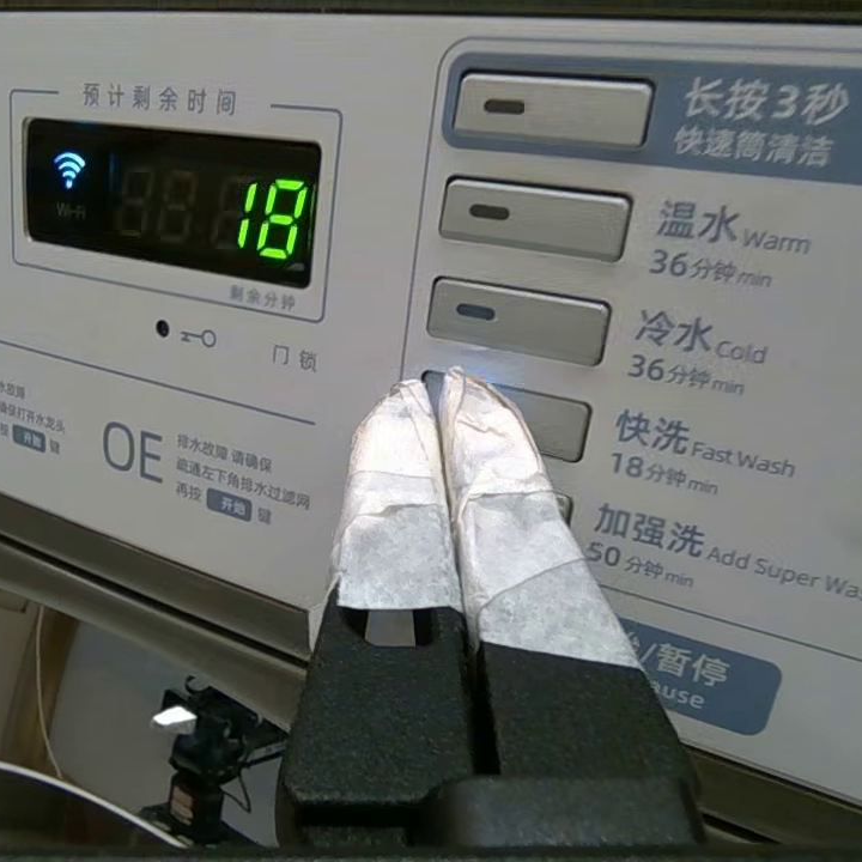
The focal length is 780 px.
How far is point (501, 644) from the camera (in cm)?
8.4
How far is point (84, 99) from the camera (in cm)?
16.9
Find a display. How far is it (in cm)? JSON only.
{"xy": [174, 201], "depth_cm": 16.6}
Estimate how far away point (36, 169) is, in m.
0.178
